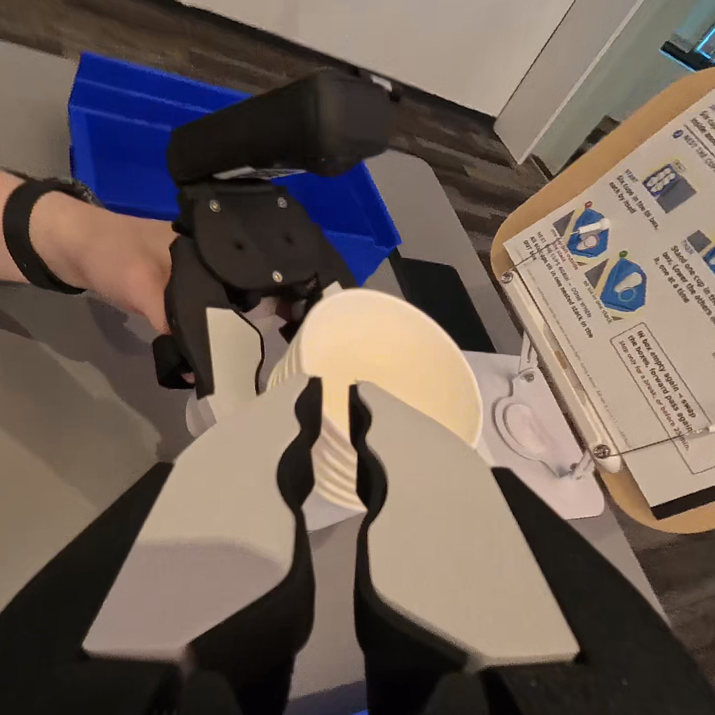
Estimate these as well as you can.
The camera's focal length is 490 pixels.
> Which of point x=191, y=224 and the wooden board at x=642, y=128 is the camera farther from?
The wooden board at x=642, y=128.
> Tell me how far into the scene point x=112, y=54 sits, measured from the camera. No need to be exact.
Approx. 209 centimeters.
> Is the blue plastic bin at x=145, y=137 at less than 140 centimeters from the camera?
Yes.
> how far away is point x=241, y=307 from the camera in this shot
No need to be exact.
Approx. 25 centimeters.
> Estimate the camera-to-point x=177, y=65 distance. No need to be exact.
Approx. 225 centimeters.
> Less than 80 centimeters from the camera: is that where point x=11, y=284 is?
Yes.
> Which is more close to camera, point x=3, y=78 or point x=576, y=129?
Point x=3, y=78.
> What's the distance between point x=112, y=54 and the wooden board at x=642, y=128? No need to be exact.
Approx. 226 centimeters.
